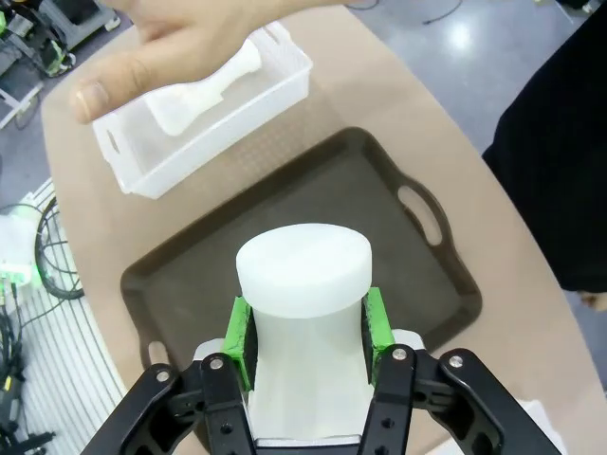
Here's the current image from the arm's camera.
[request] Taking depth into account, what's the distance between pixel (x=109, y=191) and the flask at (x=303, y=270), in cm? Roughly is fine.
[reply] around 47cm
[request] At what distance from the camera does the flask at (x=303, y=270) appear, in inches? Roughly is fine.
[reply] around 5in
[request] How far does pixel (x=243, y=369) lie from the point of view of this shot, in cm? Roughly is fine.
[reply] around 11cm
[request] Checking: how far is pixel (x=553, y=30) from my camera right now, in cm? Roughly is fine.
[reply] around 141cm
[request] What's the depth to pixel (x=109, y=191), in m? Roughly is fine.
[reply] around 0.47m
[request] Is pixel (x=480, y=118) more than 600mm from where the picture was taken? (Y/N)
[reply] Y
